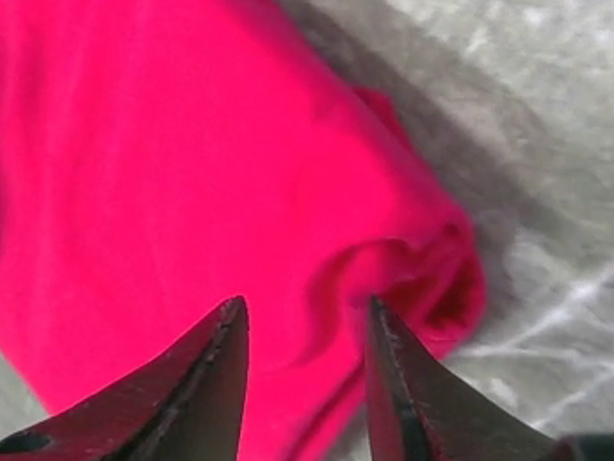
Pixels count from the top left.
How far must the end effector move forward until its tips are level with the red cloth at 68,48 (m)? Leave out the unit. 0.118
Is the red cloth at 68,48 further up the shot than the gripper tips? yes
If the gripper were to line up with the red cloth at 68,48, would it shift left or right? left
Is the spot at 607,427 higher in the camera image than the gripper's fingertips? no
